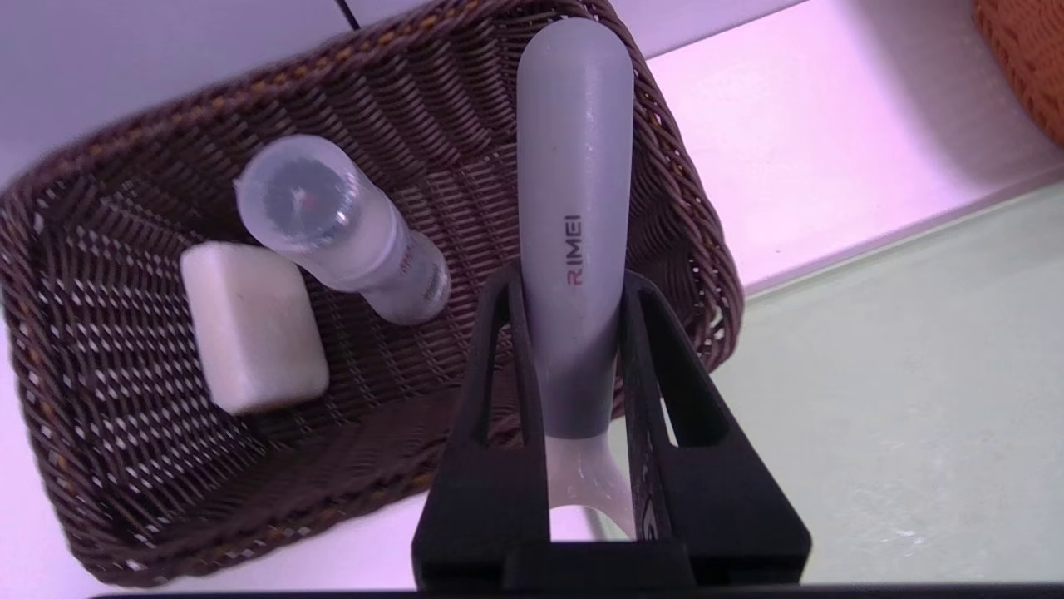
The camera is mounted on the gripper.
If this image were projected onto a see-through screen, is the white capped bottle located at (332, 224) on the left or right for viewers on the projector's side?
left
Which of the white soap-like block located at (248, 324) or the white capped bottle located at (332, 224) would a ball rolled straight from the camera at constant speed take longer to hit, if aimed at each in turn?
the white soap-like block
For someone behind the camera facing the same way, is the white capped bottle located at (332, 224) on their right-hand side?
no
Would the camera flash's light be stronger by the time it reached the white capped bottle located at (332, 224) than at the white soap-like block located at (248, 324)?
yes
